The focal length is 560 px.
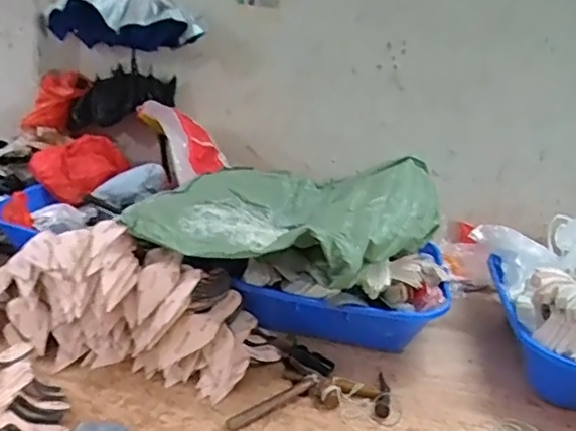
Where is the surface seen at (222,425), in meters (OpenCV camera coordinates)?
(-0.130, 0.413, 1.101)

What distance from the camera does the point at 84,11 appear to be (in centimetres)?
167.6

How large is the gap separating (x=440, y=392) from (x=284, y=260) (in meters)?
0.478

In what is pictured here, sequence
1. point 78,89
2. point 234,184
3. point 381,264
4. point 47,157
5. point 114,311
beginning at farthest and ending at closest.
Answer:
point 78,89
point 47,157
point 234,184
point 381,264
point 114,311

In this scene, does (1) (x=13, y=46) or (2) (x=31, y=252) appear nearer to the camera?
(2) (x=31, y=252)

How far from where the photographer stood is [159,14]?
5.501ft

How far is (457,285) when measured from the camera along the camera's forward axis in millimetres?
1748

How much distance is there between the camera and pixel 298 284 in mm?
1312

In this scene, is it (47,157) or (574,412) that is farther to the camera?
(47,157)

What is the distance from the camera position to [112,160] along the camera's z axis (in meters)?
1.791

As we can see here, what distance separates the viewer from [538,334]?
48.75 inches

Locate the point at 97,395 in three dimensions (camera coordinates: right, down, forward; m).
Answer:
(-0.387, 0.364, 1.134)

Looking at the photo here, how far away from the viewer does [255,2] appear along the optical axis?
6.352ft

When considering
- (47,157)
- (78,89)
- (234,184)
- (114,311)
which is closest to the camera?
(114,311)

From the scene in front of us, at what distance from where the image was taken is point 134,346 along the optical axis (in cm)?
121.1

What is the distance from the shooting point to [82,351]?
47.47 inches

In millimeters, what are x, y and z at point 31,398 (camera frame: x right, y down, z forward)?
(-463, 330, 1011)

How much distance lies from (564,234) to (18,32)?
1.894m

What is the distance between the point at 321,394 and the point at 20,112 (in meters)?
1.553

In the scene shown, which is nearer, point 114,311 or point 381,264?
point 114,311

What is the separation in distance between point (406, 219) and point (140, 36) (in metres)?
1.126

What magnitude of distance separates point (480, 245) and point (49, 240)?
1164 millimetres

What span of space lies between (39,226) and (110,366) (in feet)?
1.631
